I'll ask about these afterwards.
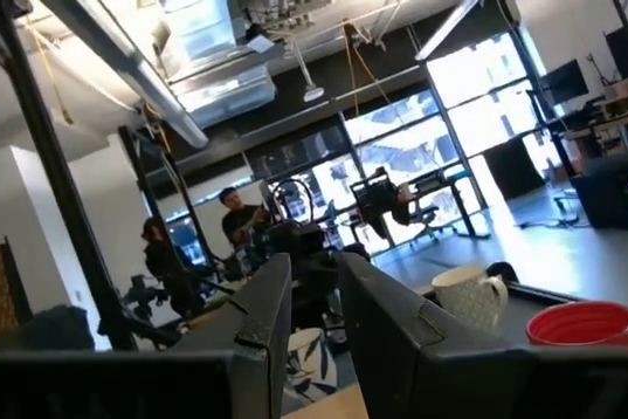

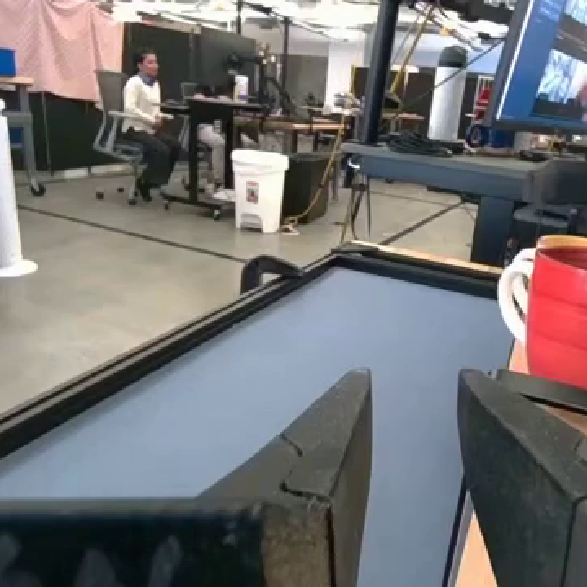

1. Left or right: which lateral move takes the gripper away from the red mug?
left
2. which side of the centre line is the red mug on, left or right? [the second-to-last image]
right
